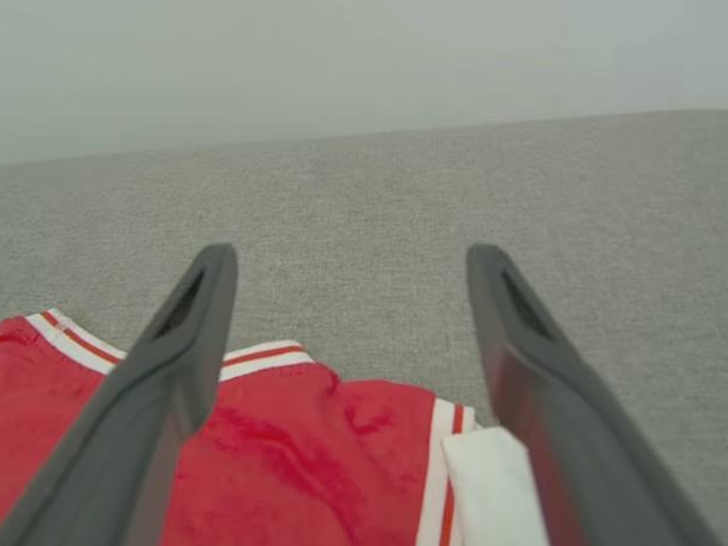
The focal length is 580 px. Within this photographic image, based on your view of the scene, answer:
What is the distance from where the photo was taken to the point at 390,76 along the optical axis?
597 mm

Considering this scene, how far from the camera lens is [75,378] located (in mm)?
279

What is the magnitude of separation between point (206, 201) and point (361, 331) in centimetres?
17.2

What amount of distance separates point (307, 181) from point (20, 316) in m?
0.200

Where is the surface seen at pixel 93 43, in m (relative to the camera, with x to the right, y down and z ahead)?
(-0.286, -0.243, 0.577)

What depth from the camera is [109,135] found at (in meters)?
0.649

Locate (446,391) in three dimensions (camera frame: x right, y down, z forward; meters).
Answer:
(0.036, 0.053, 0.264)

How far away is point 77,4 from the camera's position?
0.551 meters

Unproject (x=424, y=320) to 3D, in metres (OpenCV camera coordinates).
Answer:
(0.030, 0.023, 0.295)

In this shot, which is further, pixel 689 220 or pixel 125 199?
pixel 125 199

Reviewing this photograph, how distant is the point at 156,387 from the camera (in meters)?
0.079

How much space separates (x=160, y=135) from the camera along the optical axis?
2.118 ft

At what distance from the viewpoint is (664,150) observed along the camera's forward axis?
0.406 metres

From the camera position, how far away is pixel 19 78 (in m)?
0.606

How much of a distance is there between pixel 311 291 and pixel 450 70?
14.76 inches

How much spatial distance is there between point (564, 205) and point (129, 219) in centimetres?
28.8

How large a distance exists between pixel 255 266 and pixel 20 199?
232mm

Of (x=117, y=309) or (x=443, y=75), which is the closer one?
(x=117, y=309)

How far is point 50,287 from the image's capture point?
33.9 centimetres

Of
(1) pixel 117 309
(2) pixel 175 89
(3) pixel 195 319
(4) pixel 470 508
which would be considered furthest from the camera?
(2) pixel 175 89

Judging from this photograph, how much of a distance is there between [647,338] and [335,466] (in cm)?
15.9

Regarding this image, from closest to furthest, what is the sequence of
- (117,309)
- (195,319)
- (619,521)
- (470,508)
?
(619,521) < (195,319) < (470,508) < (117,309)

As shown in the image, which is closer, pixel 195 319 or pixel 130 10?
pixel 195 319
